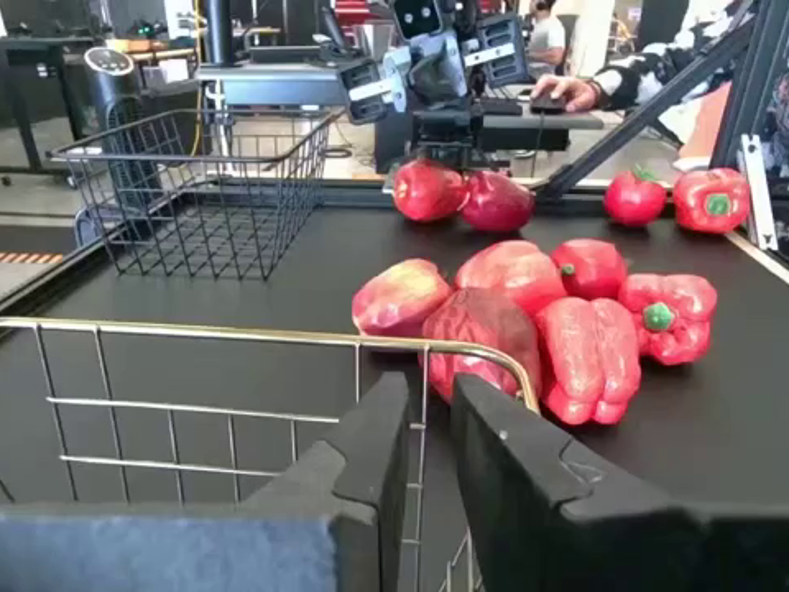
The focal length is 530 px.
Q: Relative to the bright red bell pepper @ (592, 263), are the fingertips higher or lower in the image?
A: Lower
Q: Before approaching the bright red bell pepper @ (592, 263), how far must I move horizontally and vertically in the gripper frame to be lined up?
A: Right 148 mm, down 56 mm
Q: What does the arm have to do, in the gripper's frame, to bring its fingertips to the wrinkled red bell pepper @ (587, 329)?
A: Right 118 mm, down 76 mm, forward 212 mm
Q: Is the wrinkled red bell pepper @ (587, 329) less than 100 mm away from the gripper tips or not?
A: No
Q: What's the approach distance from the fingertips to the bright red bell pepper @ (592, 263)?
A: 292 mm
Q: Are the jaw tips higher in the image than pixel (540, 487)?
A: Yes
